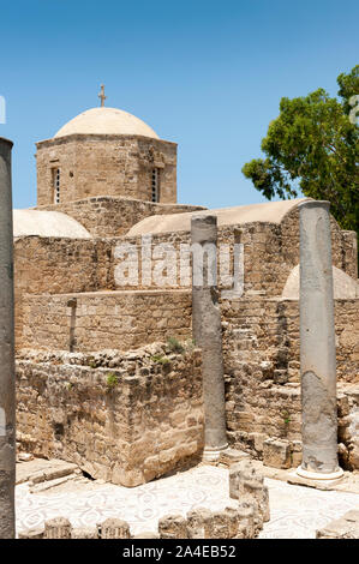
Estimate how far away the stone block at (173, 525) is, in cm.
596.9
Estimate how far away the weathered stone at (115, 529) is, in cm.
572.7
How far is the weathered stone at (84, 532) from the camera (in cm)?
571.5
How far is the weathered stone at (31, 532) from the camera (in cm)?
589.8
